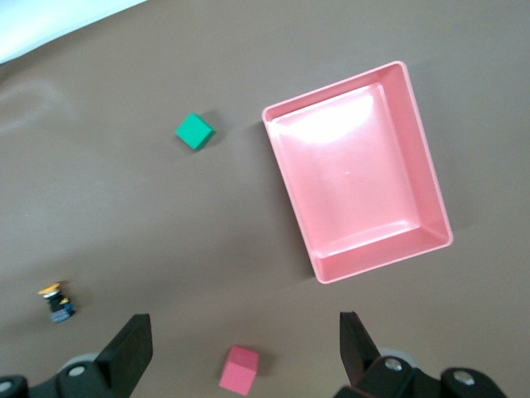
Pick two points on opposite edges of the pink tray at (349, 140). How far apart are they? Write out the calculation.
Actual span ≈ 26.0 cm
Opposite edges: (290, 197), (428, 151)
Apparent span = √((428 − 290)² + (197 − 151)²) = 145 px
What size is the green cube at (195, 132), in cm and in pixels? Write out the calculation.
Actual span ≈ 5.4 cm
Opposite edges: (183, 122), (206, 141)
Apparent span = √((206 − 183)² + (141 − 122)²) = 30 px
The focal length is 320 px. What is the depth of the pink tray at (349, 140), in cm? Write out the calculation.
Depth = focal length × actual span ÷ apparent span = 320 × 26.0 ÷ 145 = 57.4 cm
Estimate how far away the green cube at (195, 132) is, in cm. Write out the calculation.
Depth = focal length × actual span ÷ apparent span = 320 × 5.4 ÷ 30 = 57.6 cm
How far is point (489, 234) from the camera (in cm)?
63.6
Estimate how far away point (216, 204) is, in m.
0.654
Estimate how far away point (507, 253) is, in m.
0.640
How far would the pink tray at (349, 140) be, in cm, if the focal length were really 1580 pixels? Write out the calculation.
Depth = focal length × actual span ÷ apparent span = 1580 × 26.0 ÷ 145 = 283.3 cm
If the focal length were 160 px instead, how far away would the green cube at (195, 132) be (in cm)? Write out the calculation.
Depth = focal length × actual span ÷ apparent span = 160 × 5.4 ÷ 30 = 28.8 cm
